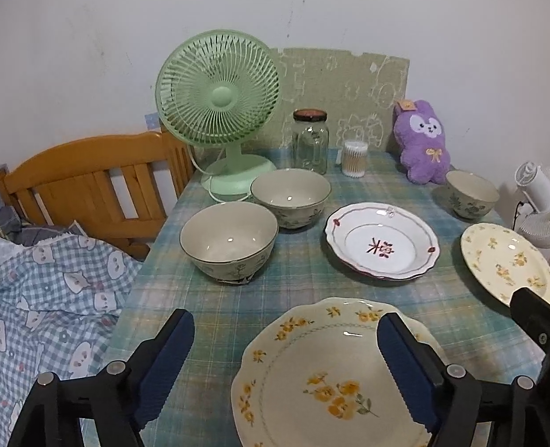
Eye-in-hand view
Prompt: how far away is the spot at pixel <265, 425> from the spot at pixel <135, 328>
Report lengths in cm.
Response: 20.7 centimetres

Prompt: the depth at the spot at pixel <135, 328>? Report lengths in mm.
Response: 299 millimetres

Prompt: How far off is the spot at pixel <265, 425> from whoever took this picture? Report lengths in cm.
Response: 19.4 centimetres

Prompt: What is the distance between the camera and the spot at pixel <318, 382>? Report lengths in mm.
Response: 236 millimetres

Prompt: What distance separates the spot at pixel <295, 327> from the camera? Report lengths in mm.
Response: 272 millimetres

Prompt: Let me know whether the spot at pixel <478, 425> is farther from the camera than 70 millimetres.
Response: Yep

